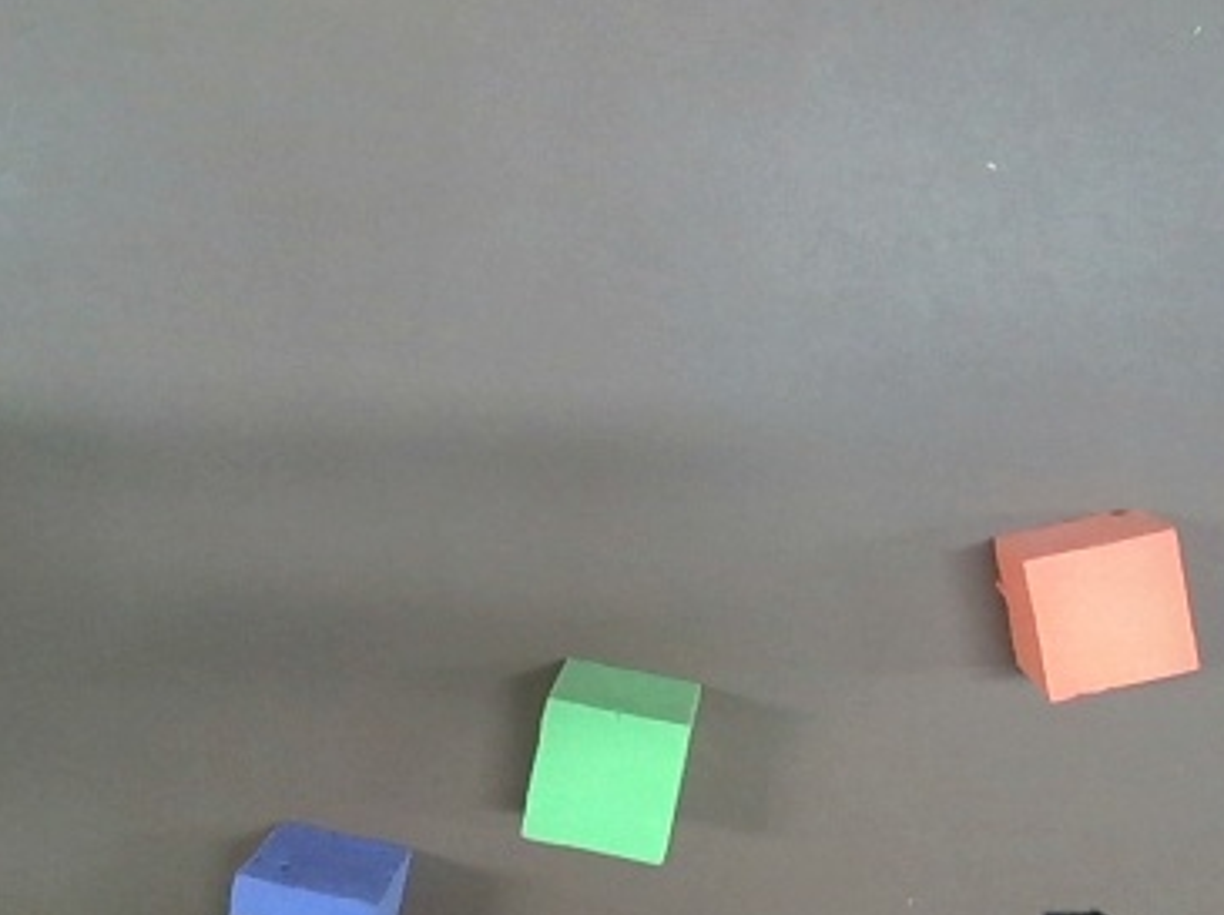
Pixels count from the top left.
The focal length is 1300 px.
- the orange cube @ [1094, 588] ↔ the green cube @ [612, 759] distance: 202 millimeters.
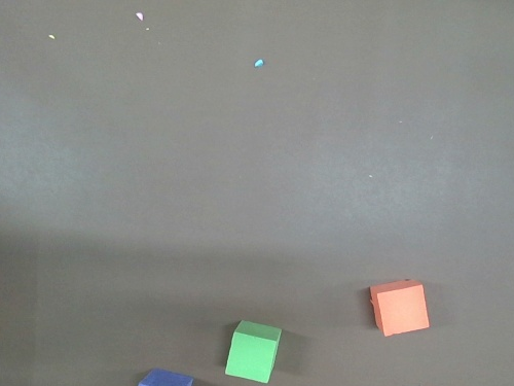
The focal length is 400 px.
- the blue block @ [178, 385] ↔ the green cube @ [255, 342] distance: 133 millimeters.
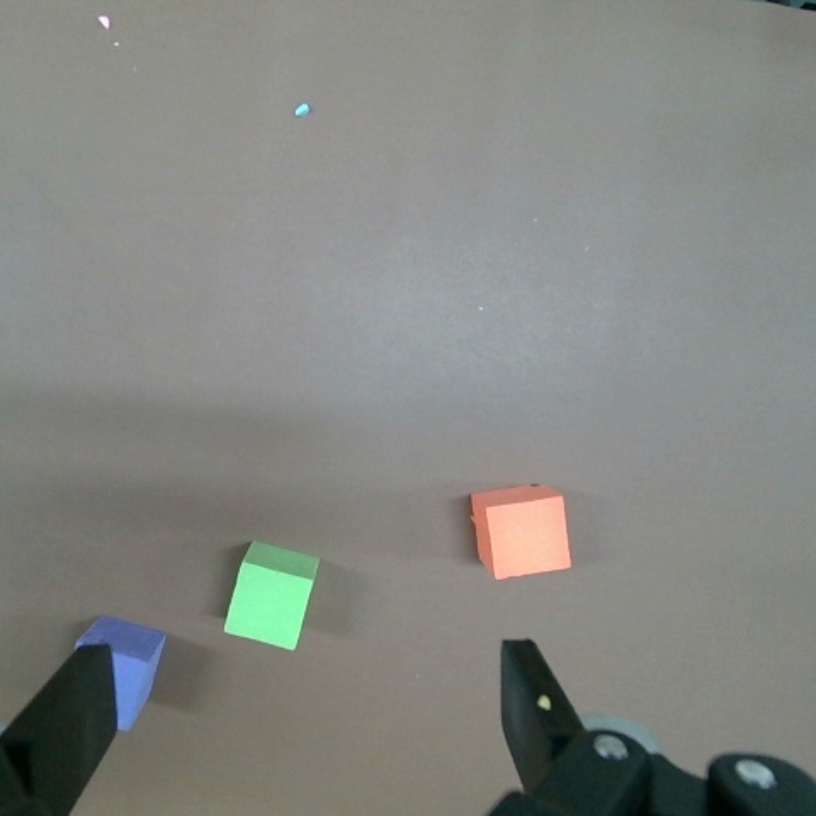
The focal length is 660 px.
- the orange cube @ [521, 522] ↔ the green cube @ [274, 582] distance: 198 millimeters.
